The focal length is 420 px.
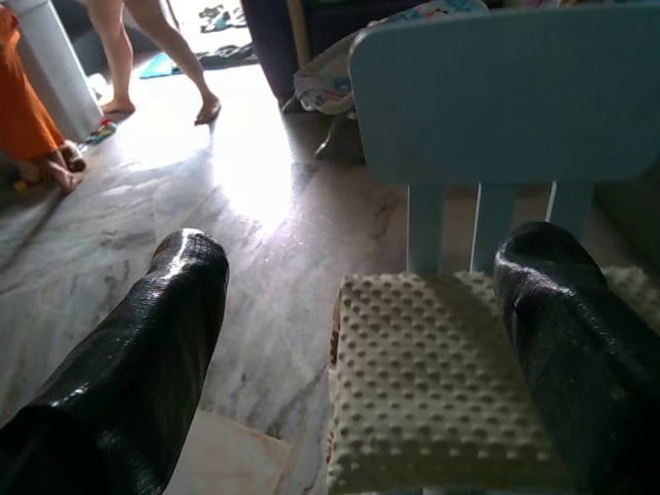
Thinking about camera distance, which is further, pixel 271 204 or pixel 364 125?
pixel 271 204

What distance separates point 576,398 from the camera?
7.0cm

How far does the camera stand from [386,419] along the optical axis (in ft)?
1.465

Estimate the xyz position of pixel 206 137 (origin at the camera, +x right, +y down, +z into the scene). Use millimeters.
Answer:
(-503, -427, 1623)

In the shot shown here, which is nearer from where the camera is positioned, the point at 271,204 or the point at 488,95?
the point at 488,95

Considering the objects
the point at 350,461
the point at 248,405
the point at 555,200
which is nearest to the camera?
the point at 350,461

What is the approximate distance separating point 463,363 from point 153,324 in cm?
47.1

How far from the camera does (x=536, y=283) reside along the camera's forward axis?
0.270ft

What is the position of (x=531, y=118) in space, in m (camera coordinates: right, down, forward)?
(0.226, -0.151, 0.487)

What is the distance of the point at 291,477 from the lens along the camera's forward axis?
75.9 cm

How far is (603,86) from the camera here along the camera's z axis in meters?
0.461

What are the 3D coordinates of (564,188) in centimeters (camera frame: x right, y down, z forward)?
(29.0, -7.6, 53.4)

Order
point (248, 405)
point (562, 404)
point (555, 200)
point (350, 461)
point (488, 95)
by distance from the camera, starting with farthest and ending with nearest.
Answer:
point (248, 405) → point (555, 200) → point (488, 95) → point (350, 461) → point (562, 404)

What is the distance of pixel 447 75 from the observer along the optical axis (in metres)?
0.473

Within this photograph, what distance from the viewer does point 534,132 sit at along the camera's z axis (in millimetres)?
495

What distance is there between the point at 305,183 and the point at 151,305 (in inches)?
50.77

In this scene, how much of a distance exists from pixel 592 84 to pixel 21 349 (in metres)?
1.238

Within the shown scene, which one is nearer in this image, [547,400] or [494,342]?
[547,400]

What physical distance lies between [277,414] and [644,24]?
813 mm

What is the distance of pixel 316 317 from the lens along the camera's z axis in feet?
3.199

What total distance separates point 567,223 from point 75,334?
1067 mm

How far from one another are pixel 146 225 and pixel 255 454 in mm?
789

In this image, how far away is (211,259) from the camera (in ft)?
0.307
